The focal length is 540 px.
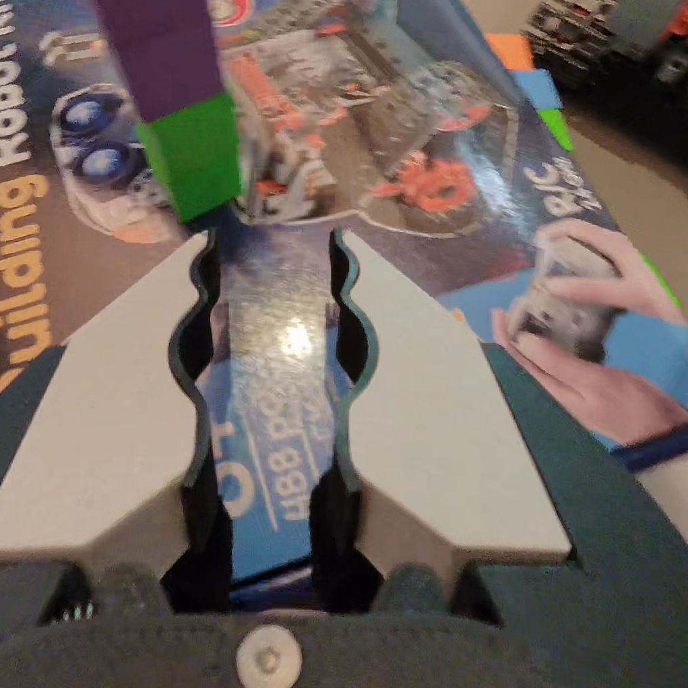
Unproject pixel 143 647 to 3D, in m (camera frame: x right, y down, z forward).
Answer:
(-0.019, 0.028, 0.052)

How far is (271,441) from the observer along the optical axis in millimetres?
160

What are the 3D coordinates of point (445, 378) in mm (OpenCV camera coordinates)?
(15, 5, 90)

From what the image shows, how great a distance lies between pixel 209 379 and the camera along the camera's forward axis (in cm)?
16.4

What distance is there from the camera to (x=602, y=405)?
173mm

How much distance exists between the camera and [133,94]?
0.409 ft

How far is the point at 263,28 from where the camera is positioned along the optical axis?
0.214m

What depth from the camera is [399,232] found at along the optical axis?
0.187 m

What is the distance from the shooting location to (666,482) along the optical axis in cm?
22.6

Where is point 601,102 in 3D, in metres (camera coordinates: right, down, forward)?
(0.129, -0.126, 0.285)

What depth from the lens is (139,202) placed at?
18.2cm

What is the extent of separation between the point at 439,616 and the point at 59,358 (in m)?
0.067

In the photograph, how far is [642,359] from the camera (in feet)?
0.586
